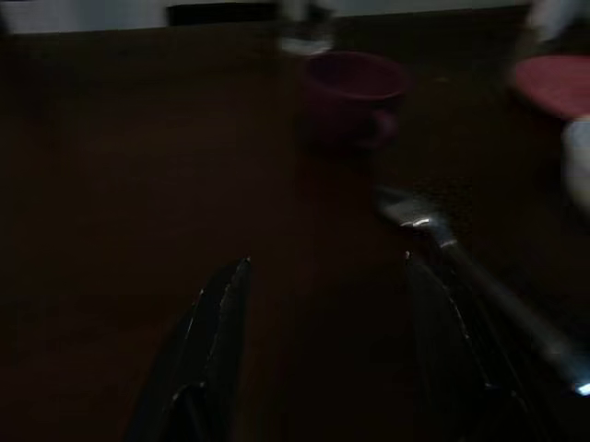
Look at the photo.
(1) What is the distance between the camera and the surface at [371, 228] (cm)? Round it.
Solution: ~26 cm.
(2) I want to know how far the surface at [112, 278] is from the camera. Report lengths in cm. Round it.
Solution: ~22 cm.
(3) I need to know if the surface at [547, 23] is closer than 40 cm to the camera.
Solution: No.
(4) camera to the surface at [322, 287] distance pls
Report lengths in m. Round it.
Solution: ~0.22 m.
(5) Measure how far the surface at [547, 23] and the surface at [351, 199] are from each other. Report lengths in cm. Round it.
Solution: ~60 cm.
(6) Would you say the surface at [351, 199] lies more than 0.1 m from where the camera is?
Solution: Yes.
